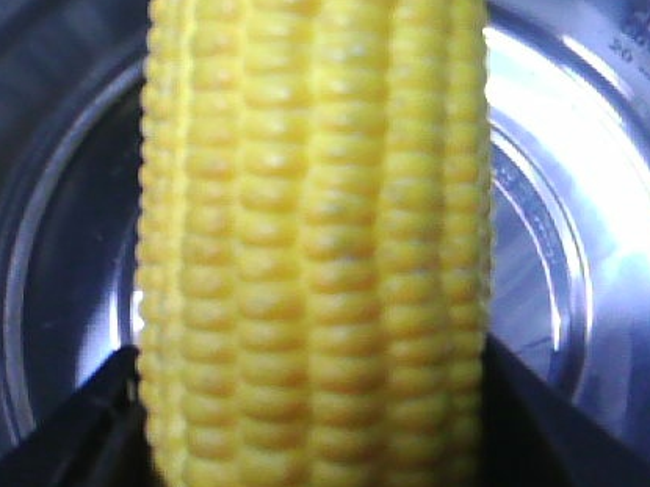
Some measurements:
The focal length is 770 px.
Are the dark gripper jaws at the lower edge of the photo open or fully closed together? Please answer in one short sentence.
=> The gripper jaws are open, with one visible on each side.
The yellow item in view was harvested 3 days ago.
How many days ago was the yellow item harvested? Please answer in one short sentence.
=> The yellow item was harvested 3 days ago.
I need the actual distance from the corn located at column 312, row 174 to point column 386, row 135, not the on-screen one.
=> 1.0 centimetres
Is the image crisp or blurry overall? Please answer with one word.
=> Blurry
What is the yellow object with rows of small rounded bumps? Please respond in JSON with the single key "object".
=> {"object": "corn"}
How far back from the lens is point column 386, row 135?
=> 8.6 centimetres
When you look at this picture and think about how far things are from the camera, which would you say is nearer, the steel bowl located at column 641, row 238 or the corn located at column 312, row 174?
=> the corn
